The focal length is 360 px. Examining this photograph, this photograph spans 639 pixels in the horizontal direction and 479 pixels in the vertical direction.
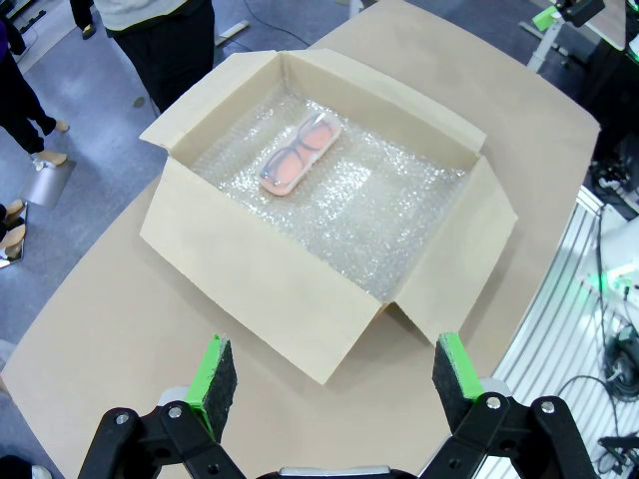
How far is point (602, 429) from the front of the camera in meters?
0.527

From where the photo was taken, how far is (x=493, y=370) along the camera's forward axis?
0.455 metres

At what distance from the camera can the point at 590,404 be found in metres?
0.551

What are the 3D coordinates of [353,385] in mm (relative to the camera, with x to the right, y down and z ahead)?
(46, 185, 452)

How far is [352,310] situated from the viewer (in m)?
0.398

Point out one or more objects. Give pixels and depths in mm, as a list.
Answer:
- table (111,330): 475 mm

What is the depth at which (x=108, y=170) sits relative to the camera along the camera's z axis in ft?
5.392

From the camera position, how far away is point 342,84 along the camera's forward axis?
522 mm

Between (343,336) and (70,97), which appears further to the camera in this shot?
(70,97)

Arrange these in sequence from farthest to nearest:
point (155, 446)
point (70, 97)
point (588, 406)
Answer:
point (70, 97), point (588, 406), point (155, 446)

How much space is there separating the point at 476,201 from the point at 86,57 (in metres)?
2.798

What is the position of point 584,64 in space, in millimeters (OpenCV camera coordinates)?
(1985, -1354, 1933)

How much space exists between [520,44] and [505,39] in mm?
120

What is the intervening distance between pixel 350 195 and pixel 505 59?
0.541 meters

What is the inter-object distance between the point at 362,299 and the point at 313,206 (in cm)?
19.1

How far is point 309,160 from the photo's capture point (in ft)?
1.781

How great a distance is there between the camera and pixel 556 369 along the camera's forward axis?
583 mm

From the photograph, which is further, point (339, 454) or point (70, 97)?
point (70, 97)
